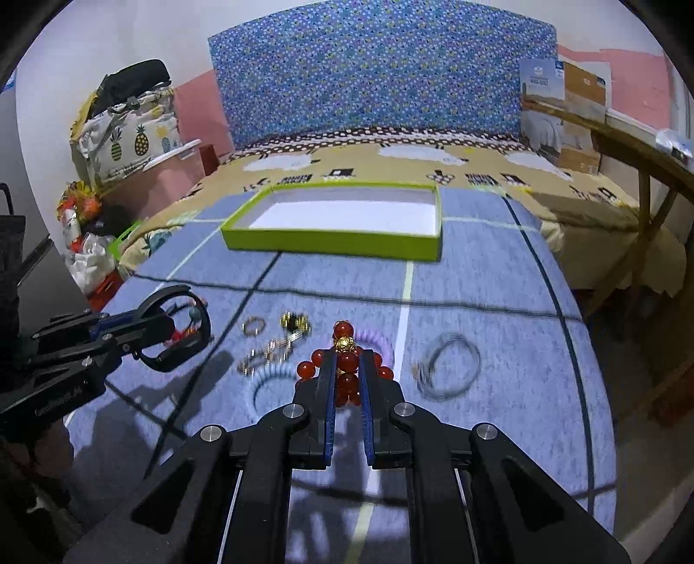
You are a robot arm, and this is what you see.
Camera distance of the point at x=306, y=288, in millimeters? 264
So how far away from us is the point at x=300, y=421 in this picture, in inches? 2.7
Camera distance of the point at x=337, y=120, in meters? 1.226
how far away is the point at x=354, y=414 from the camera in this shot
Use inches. 6.5
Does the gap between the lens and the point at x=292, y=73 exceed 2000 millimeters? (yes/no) No
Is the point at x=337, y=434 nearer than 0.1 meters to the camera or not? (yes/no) No
